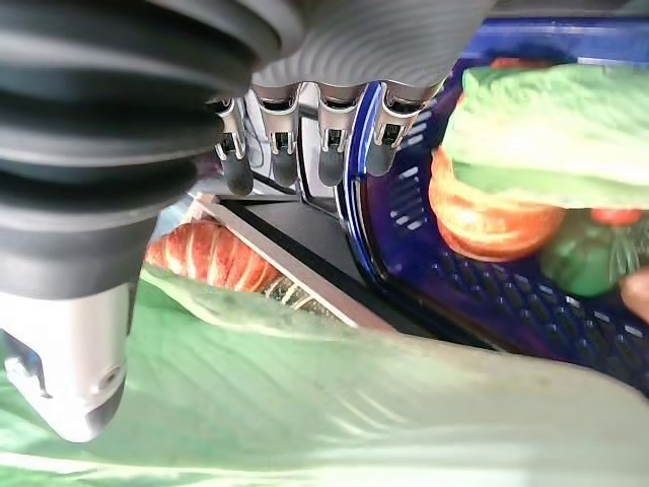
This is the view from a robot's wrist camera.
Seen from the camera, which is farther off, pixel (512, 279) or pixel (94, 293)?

Pixel (512, 279)

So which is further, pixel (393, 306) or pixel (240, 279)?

Pixel (240, 279)

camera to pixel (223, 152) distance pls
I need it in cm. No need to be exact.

About 15 cm

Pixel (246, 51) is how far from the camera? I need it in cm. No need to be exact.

About 6 cm

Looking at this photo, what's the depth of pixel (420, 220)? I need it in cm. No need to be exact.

About 47 cm

